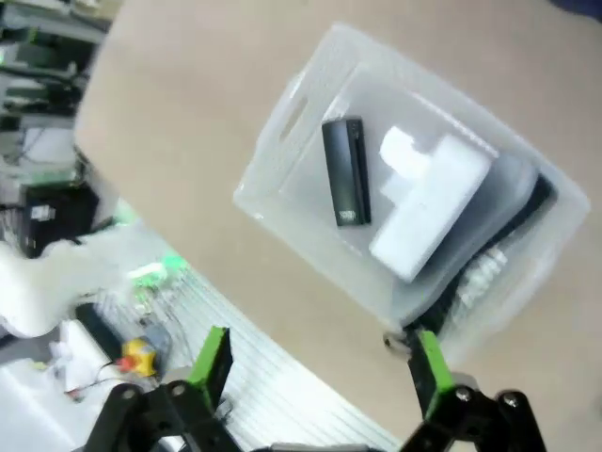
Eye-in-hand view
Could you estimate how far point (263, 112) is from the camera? Somewhere near 41.1 cm.
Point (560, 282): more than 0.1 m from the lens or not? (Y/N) Y.
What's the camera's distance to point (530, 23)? Somewhere near 23.2 cm.
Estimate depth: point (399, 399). The camera is 40.5 cm from point (399, 399).
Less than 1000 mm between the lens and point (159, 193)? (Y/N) Y.
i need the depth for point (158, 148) Roughly 52.5 cm from the viewpoint.
